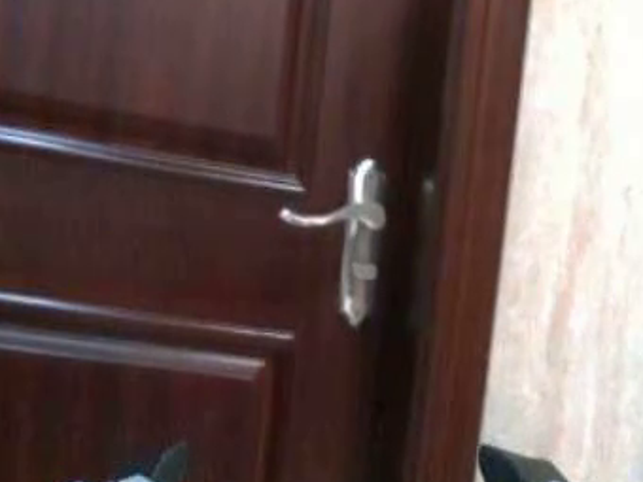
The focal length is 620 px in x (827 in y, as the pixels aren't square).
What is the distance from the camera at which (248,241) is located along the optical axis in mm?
713

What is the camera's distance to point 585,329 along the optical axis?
68.1 cm

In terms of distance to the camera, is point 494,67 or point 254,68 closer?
point 494,67

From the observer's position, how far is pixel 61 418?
689mm

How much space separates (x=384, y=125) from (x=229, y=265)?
0.721 feet

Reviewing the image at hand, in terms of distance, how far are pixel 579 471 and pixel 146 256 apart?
516 mm

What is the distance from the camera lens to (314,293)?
2.389 ft

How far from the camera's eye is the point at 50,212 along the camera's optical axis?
0.675 metres

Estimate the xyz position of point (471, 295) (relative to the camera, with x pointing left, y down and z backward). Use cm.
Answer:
(-15.4, 4.2, -63.7)

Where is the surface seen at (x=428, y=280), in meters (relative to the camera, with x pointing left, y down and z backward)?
(-0.113, 0.031, -0.654)

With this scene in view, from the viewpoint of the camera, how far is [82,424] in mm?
693

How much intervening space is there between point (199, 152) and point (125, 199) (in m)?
0.092

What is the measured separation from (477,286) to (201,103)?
33.8 cm

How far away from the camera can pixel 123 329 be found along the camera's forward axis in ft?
2.281

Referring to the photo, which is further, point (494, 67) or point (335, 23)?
point (335, 23)

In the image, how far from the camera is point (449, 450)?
2.098 ft

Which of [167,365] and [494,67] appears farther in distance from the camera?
[167,365]

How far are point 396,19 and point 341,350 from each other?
30.0cm

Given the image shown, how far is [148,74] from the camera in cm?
68.6

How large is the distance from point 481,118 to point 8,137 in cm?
50.5

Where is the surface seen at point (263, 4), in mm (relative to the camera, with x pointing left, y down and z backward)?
(66, -202, -703)
